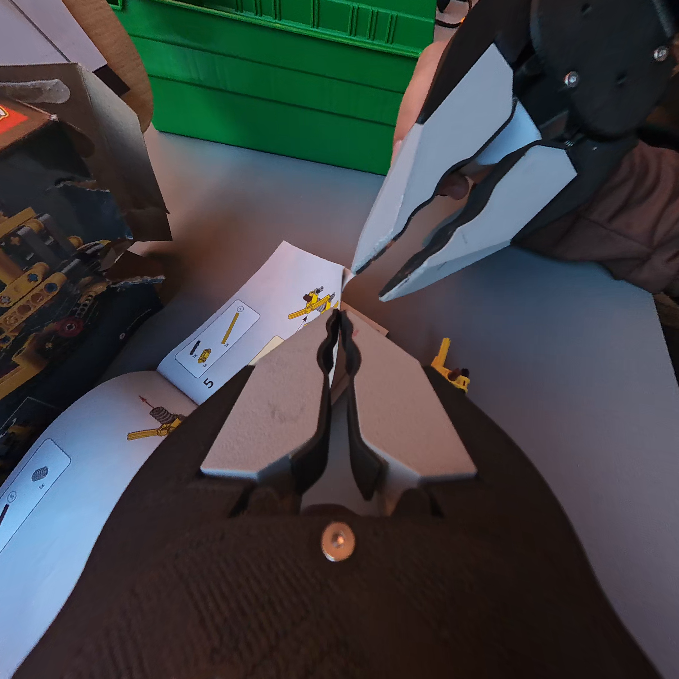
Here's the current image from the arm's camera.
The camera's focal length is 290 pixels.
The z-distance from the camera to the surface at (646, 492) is 182 mm.
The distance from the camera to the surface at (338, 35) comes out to 355 mm.
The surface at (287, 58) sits 232 mm from the camera.
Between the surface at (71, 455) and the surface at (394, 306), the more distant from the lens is the surface at (394, 306).
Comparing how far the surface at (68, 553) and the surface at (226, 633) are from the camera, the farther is the surface at (68, 553).
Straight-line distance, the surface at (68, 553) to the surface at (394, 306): 218 mm.
